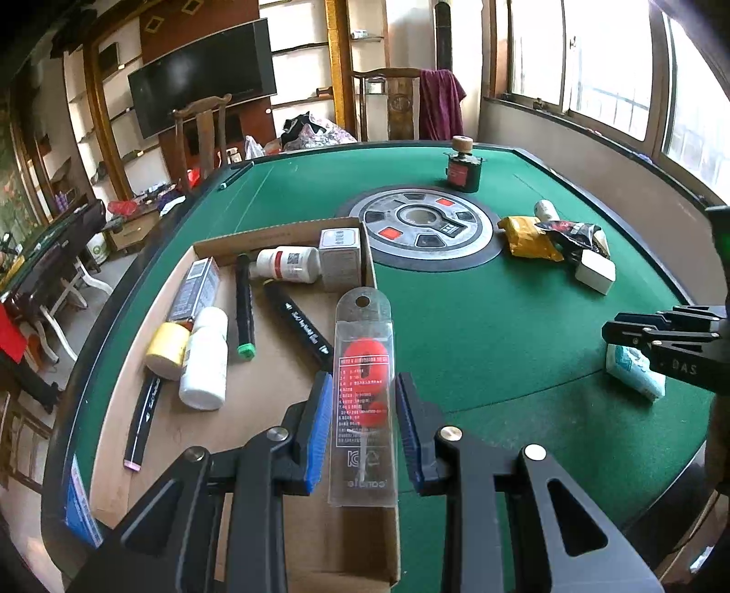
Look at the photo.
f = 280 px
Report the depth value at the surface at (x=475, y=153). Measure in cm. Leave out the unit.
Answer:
59.8
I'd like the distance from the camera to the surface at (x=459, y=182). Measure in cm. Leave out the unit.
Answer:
40.9
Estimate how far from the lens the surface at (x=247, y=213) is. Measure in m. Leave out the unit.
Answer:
0.403
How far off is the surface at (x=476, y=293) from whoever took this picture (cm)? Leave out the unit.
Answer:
25.2
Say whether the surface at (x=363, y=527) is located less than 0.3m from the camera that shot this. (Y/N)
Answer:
Y
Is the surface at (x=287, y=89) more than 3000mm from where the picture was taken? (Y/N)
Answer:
N
